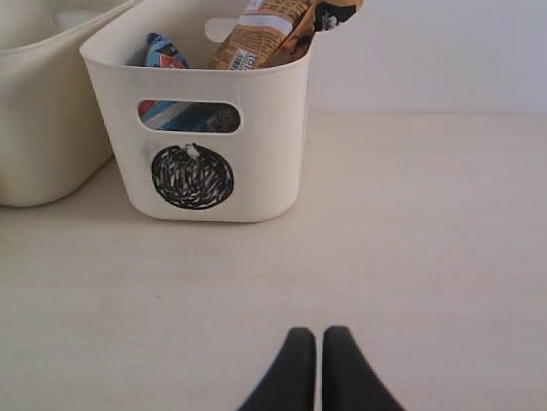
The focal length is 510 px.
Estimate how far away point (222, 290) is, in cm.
38.8
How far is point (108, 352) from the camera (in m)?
0.337
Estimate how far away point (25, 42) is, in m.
0.586
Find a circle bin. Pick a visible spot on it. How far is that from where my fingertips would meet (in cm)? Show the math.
Where the fingertips would meet: at (324, 361), depth ≈ 12.0 cm
Circle bin: at (239, 176), depth ≈ 42.4 cm
Forward = object depth − fingertip depth = 42.4 − 12.0 = 30.4 cm
Right of the fingertips ≈ -7.2 cm
Down from the fingertips ≈ -7.3 cm
Distance = √(forward² + right² + down²) = √(30.4² + (-7.2)² + (-7.3)²) = 32.1 cm
